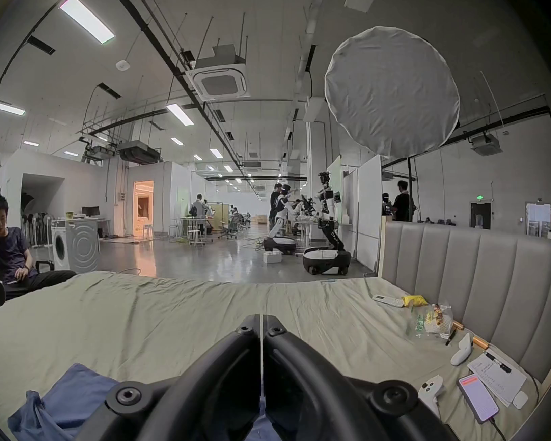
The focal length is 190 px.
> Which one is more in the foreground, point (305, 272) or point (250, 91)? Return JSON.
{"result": "point (305, 272)"}
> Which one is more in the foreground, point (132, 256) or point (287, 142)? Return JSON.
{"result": "point (132, 256)"}
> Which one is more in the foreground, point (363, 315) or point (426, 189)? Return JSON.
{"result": "point (363, 315)"}
